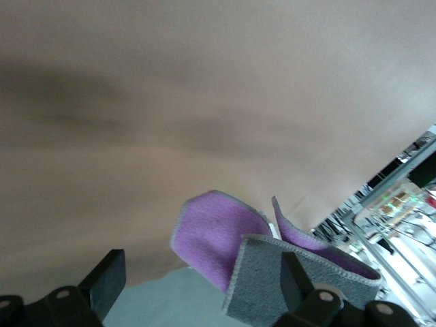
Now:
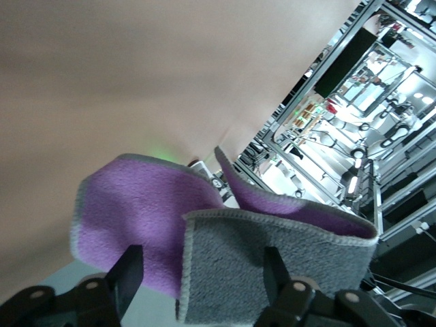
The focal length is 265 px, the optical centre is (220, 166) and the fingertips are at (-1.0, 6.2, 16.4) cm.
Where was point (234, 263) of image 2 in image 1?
[269, 275]
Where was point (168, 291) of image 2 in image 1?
[221, 285]
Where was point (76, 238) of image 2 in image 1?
[175, 233]
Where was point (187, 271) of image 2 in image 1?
[236, 271]
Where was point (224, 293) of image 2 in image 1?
[258, 296]
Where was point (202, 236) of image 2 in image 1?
[251, 250]
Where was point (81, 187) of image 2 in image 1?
[184, 204]
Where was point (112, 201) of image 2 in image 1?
[200, 217]
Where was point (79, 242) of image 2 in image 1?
[176, 237]
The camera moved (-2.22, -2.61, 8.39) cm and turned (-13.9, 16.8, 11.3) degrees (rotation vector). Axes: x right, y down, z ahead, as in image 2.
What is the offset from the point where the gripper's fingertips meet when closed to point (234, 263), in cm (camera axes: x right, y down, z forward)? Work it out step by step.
Match in image 1: (269, 275)
Lens distortion: small
With the camera's turn undone = (269, 275) rotated by (13.9, -16.8, -11.3) degrees = (203, 201)
Shift in y = 201 - 263 = -62 px
Pixels from centre = 201 - 166 = 35 px
Depth = (focal length * move down - pixels from centre * move ahead) / shift = (265 * (-2.61) - 35 * 8.39) / (-62) = (-691.65 - 293.65) / (-62) = -985.3 / (-62) = 15.9 cm
Right of the camera = (x - centre x) * depth / focal length = (234 - 220) * 15.9 / 265 = 0.8 cm
Down from the camera = (y - centre y) * depth / focal length = (263 - 166) * 15.9 / 265 = 5.8 cm
Offset = (right, down, depth) - fingertips = (0.8, 5.8, 15.9) - (-1.0, 6.2, 16.4) = (1.8, -0.4, -0.5) cm
Between the fingers? yes
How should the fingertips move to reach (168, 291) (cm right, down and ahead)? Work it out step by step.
Match in image 1: (221, 285)
Lens distortion: small
With the camera's turn undone = (221, 285) rotated by (13.9, -16.8, -11.3) degrees = (161, 222)
Shift in y = 222 - 291 = -69 px
Pixels from centre = 222 - 166 = 56 px
Depth = (focal length * move down - pixels from centre * move ahead) / shift = (265 * (-2.61) - 56 * 8.39) / (-69) = (-691.65 - 469.84) / (-69) = -1161.49 / (-69) = 16.8 cm
Right of the camera = (x - centre x) * depth / focal length = (168 - 220) * 16.8 / 265 = -3.3 cm
Down from the camera = (y - centre y) * depth / focal length = (291 - 166) * 16.8 / 265 = 7.9 cm
Offset = (right, down, depth) - fingertips = (-3.3, 7.9, 16.8) - (-1.0, 6.2, 16.4) = (-2.3, 1.7, 0.4) cm
Between the fingers? maybe
